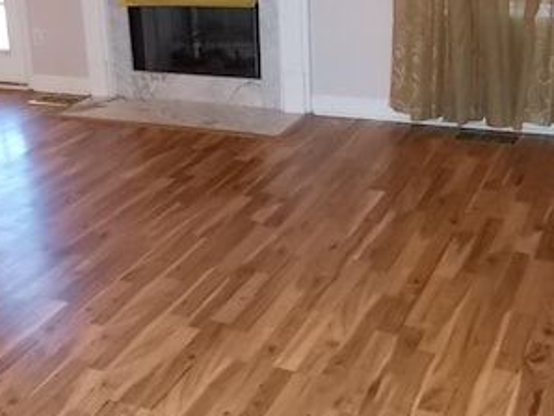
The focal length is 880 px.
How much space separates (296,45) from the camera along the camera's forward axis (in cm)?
503

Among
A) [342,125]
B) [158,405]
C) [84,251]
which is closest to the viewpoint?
[158,405]

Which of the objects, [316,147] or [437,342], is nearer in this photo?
[437,342]

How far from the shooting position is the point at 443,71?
465 centimetres

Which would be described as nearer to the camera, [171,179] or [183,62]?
[171,179]

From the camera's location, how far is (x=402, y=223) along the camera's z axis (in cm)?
369

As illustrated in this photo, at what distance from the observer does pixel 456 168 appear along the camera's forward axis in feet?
14.0

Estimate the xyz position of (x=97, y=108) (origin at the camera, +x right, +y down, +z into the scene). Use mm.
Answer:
(-1122, -621, 5412)

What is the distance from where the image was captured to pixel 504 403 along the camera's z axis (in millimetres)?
2528

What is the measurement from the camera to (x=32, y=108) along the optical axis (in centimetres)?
552

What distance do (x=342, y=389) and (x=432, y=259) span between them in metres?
0.93

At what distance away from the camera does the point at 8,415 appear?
8.16 feet

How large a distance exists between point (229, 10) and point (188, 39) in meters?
0.38

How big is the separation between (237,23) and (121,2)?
0.77 m

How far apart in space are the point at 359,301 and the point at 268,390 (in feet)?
2.00

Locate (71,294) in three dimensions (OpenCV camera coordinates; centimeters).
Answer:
(-74, 31, 315)

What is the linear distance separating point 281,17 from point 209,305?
2.42m

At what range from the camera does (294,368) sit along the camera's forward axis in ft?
8.88

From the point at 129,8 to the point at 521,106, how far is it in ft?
8.01

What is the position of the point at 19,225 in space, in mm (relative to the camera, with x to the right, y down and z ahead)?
(-1116, 79, 3744)

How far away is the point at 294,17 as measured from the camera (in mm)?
4969

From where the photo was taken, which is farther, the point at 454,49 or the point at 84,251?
the point at 454,49

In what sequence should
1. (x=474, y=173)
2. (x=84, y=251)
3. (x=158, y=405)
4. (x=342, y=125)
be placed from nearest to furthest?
(x=158, y=405), (x=84, y=251), (x=474, y=173), (x=342, y=125)
